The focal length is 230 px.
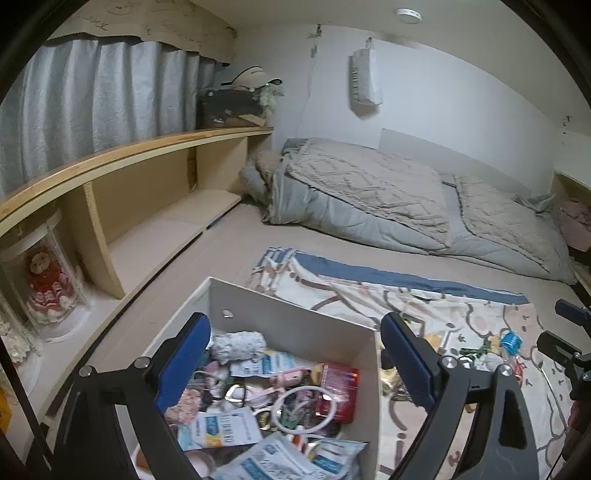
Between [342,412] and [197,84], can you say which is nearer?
[342,412]

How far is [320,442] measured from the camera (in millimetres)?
209

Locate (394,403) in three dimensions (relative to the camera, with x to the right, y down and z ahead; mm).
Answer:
(169, 252, 293)

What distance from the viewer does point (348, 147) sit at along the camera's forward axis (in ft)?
3.032

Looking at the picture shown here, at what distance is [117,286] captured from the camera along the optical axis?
1.143 ft

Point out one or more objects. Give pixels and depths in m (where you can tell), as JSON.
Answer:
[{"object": "white ring", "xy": [304, 408]}, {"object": "white box", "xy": [295, 325], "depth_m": 0.327}, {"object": "red pack", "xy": [338, 387], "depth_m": 0.272}]

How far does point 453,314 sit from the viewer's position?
45.8 centimetres

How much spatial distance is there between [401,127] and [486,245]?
27.64 inches

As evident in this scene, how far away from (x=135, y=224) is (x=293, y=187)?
1.840 ft

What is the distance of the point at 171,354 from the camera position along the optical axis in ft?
0.250

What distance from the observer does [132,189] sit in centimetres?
57.6

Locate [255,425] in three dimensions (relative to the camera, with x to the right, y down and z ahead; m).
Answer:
(-0.043, 0.199, 0.205)

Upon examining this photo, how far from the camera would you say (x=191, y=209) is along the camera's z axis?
0.767 meters

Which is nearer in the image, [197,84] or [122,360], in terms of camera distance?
[122,360]

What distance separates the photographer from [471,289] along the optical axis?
21.30 inches

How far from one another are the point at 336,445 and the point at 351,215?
692mm

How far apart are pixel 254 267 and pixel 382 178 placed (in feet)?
2.023
